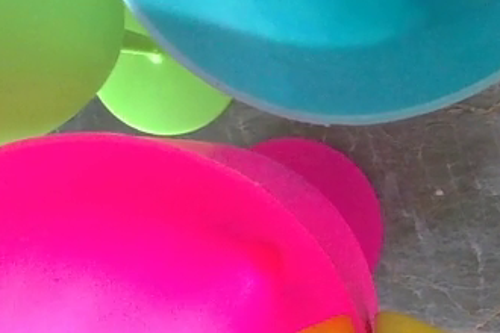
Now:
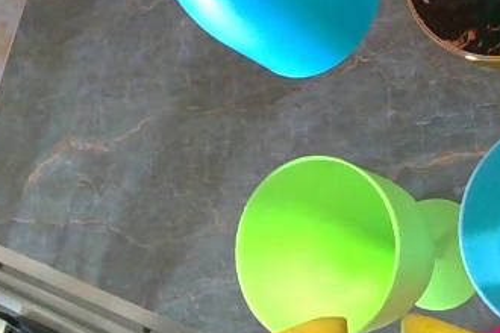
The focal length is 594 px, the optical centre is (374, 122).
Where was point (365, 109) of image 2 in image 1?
out of view
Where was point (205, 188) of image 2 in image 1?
out of view
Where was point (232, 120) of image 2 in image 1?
out of view
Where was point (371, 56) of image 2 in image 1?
out of view
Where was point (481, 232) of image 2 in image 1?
out of view
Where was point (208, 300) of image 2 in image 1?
out of view
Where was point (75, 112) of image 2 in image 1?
out of view
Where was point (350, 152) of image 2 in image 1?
out of view
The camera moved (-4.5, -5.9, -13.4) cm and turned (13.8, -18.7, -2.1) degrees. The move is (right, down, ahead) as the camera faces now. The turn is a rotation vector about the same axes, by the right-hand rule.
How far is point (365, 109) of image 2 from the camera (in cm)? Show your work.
Match in image 1: out of view, so can't triangulate
Estimated depth ≈ 45.4 cm
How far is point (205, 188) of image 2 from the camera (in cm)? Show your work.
Match in image 1: out of view, so can't triangulate
Estimated depth ≈ 50.4 cm
